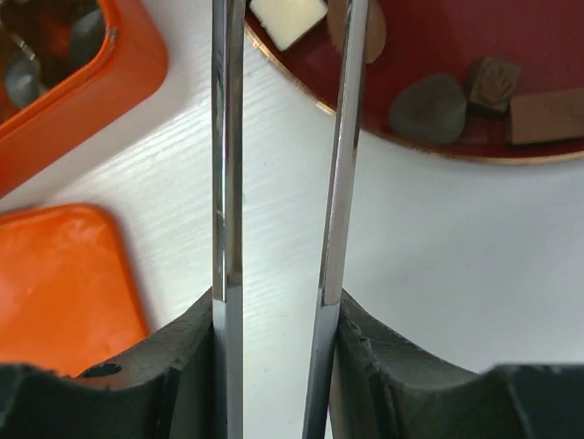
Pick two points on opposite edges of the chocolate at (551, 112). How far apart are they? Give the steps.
Physical size ≈ 2.1 cm
Edges: (549, 93), (555, 139)
Apparent size = √((555 - 549)² + (139 - 93)²) = 46 px
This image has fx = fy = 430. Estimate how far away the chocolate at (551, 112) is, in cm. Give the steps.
Depth = focal length · physical size / apparent size = 430 · 2.1 / 46 = 19.6 cm
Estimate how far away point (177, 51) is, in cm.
22.5
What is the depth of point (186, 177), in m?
0.235
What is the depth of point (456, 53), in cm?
20.6
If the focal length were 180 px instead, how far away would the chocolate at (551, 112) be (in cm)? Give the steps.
Depth = focal length · physical size / apparent size = 180 · 2.1 / 46 = 8.2 cm
